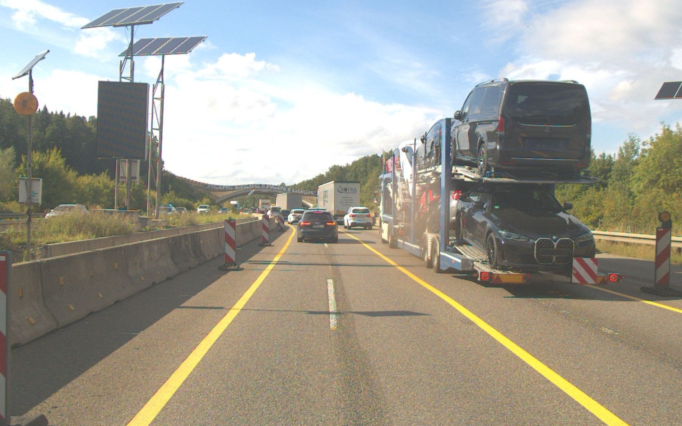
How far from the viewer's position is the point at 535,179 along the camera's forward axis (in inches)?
482

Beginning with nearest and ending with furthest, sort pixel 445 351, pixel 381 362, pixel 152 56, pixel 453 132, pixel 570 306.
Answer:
pixel 381 362, pixel 445 351, pixel 570 306, pixel 453 132, pixel 152 56

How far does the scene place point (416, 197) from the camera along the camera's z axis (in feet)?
64.9

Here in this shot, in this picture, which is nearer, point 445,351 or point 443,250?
point 445,351

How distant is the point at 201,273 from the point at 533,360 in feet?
33.5

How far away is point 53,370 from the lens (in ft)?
13.9

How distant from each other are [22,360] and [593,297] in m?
9.79

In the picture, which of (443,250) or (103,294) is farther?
(443,250)

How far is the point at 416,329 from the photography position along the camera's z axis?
8561mm

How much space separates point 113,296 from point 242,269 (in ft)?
20.7

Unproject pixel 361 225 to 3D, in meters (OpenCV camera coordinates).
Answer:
(1.57, 0.87, 49.85)

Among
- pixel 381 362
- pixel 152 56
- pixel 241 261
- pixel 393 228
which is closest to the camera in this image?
pixel 381 362

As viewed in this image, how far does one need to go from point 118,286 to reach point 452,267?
7085 mm

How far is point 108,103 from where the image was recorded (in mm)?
18548

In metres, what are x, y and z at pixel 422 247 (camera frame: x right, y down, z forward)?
(2.29, 0.92, 18.76)

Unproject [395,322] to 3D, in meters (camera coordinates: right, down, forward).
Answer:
(0.73, 1.41, 8.98)

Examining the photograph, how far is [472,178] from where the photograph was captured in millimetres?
13491

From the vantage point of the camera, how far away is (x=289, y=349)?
23.8 feet

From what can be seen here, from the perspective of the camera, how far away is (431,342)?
25.5ft

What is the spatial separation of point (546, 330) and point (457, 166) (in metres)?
6.93

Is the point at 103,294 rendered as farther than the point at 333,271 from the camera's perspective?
No

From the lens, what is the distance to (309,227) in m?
29.4

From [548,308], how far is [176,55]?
630 inches
